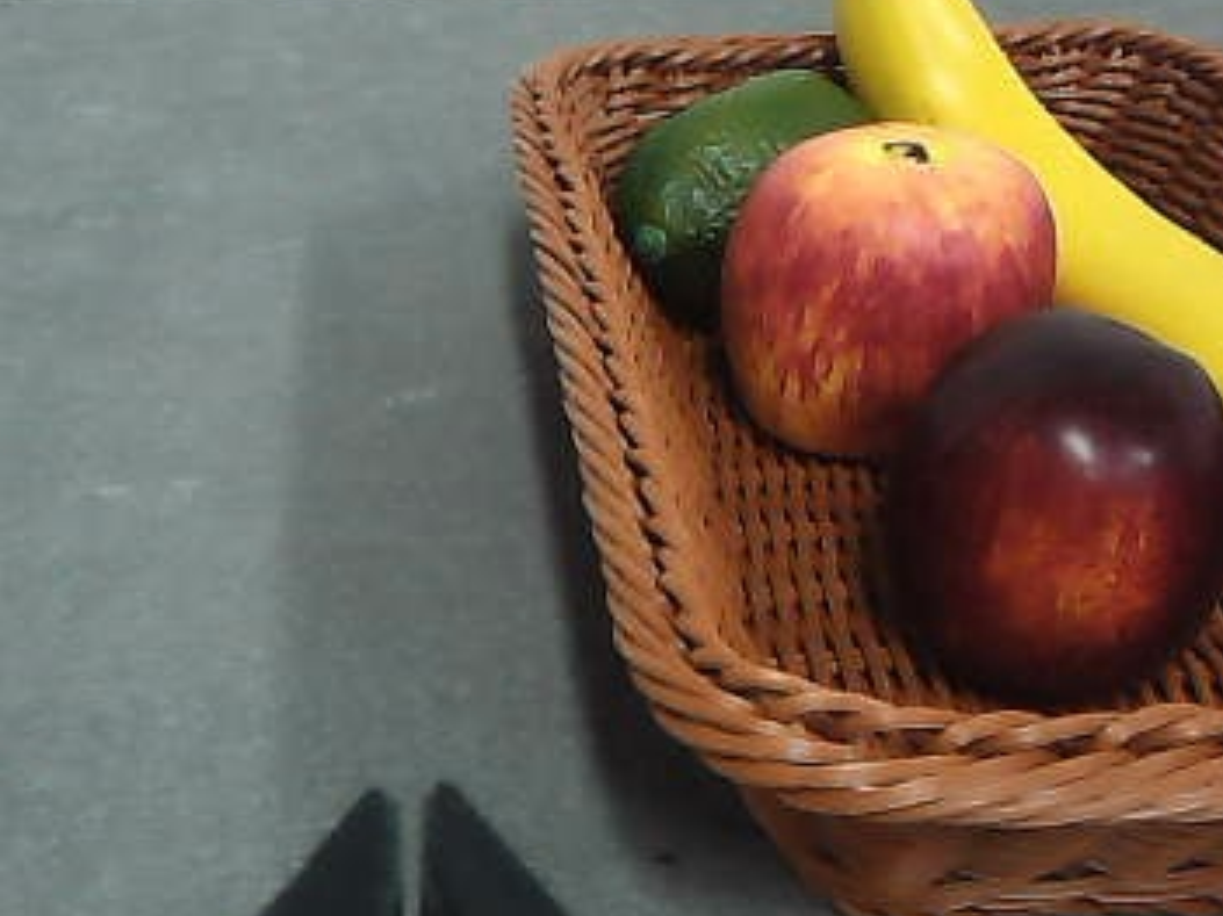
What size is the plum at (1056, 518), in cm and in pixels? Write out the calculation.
Physical span ≈ 7.0 cm
Edge pixels: (972, 688), (1148, 336)
Span in the image = √((1148 − 972)² + (688 − 336)²) = 394 px
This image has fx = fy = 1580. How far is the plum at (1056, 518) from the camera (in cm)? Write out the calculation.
Distance from the camera = focal length × physical span ÷ span in the image = 1580 × 7.0 ÷ 394 = 28.1 cm
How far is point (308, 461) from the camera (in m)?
0.384
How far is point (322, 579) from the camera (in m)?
0.345
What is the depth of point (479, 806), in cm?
28.7
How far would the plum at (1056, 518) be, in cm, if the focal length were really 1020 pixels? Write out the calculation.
Distance from the camera = focal length × physical span ÷ span in the image = 1020 × 7.0 ÷ 394 = 18.1 cm
